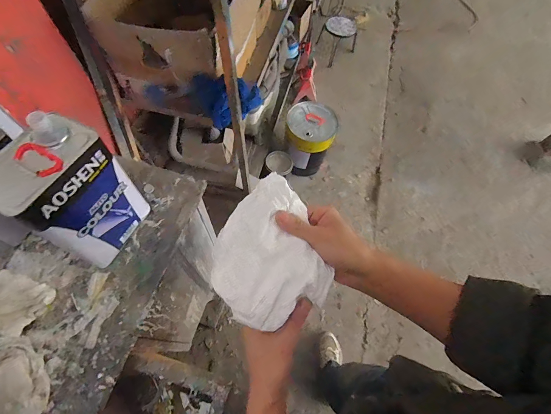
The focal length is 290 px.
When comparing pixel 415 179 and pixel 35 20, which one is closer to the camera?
pixel 35 20

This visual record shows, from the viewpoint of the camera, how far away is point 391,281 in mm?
330

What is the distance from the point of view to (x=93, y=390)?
513 millimetres

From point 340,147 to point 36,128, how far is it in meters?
1.503

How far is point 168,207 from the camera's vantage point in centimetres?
67.7

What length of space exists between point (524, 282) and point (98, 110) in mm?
1935

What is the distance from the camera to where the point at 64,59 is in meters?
0.823

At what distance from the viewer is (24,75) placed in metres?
0.731

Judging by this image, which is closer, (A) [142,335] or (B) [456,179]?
(A) [142,335]

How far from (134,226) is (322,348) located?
1020 mm

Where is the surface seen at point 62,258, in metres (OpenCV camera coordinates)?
(-0.455, 0.109, 0.611)

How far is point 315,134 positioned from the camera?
141.7 centimetres

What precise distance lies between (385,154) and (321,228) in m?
1.613

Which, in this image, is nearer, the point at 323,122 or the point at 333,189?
the point at 323,122

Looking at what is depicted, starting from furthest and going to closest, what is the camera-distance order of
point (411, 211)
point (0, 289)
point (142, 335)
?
point (411, 211) → point (142, 335) → point (0, 289)

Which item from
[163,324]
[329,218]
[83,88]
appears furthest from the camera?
[83,88]

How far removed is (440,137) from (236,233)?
6.136ft

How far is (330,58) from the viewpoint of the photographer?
78.00 inches

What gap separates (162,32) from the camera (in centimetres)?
71.0

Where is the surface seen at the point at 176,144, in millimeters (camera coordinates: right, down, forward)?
(-439, -277, 1258)

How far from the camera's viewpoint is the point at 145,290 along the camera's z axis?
592 millimetres

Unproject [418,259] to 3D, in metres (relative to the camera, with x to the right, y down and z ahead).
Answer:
(0.751, 0.271, 1.522)

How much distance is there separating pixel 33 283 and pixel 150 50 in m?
0.622
